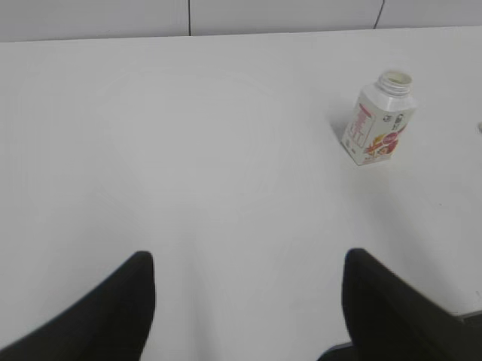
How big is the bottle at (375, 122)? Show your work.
Physical size ≈ 12.7 cm
Endpoints: (355, 162), (402, 72)
Size in pixels = √((402 - 355)² + (162 - 72)²) = 102 px
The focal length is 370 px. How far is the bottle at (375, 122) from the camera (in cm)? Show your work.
Depth = focal length · physical size / size in pixels = 370 · 12.7 / 102 = 46.1 cm
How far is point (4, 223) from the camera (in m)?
0.40
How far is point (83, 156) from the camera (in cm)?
46.9
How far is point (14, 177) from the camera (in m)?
0.44
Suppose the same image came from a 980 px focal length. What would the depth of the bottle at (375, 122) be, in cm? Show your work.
Depth = focal length · physical size / size in pixels = 980 · 12.7 / 102 = 122.0 cm
